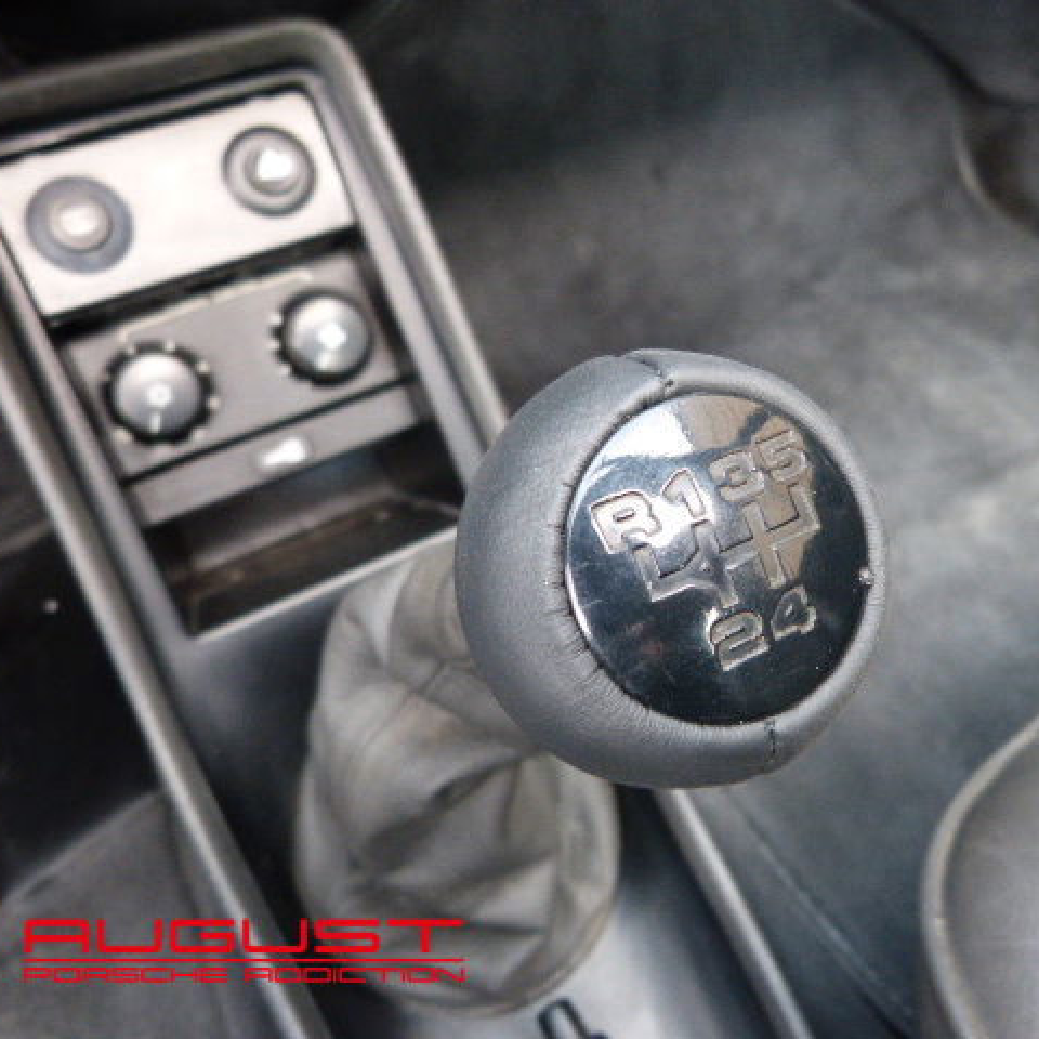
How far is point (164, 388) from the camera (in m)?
0.295
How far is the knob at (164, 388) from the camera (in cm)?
30.3
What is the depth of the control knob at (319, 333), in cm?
33.6
